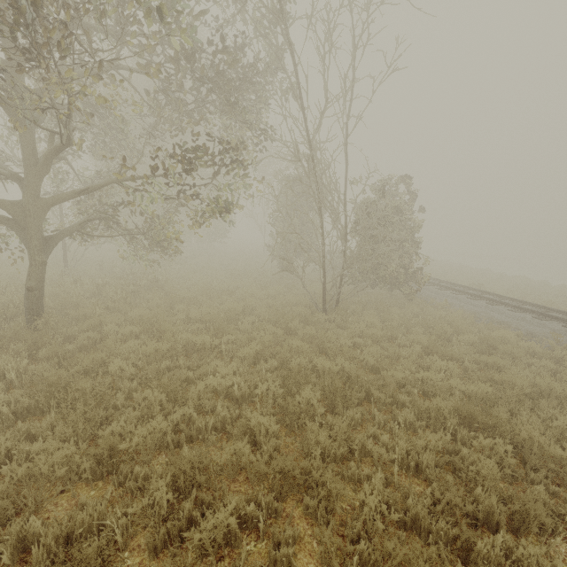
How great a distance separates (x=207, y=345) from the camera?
687 cm

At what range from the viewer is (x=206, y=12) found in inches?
234

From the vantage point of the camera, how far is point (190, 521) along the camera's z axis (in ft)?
10.5

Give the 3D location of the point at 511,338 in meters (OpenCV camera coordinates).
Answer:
(7.42, 1.80, 9.23)

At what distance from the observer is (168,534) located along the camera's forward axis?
309cm

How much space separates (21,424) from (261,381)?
12.5ft

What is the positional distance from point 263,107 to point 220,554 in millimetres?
10718

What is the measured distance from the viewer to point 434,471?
13.4 feet

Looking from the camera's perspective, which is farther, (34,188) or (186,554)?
(34,188)

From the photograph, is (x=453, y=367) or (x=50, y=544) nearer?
(x=50, y=544)

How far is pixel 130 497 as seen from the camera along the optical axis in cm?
357

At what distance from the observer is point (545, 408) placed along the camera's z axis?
18.8 feet

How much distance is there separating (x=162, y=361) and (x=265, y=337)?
2481 mm

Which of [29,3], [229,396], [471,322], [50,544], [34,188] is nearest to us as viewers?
[50,544]

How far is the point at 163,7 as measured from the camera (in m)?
4.23

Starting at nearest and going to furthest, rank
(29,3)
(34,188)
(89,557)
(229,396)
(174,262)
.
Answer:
(89,557) → (29,3) → (229,396) → (34,188) → (174,262)

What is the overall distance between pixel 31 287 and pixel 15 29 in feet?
18.1

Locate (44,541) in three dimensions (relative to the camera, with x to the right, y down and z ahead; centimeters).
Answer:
(-228, 247, 271)

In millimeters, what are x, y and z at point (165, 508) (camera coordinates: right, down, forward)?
(-1243, 2370, 2980)

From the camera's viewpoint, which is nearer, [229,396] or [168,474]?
[168,474]

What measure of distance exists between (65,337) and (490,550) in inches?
361

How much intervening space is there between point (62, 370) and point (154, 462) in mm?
2795

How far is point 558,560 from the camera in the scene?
10.0ft
